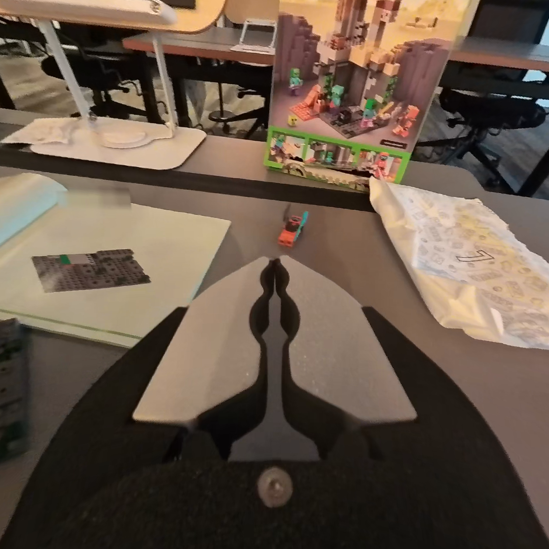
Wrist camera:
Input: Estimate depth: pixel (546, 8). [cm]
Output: 180.6 centimetres
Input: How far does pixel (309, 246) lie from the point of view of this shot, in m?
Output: 0.321 metres
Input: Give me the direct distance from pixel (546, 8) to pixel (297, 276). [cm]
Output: 284.8 centimetres
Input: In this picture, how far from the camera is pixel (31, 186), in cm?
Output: 33.0 centimetres
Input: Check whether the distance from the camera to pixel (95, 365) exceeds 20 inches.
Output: no
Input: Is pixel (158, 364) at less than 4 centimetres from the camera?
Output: no
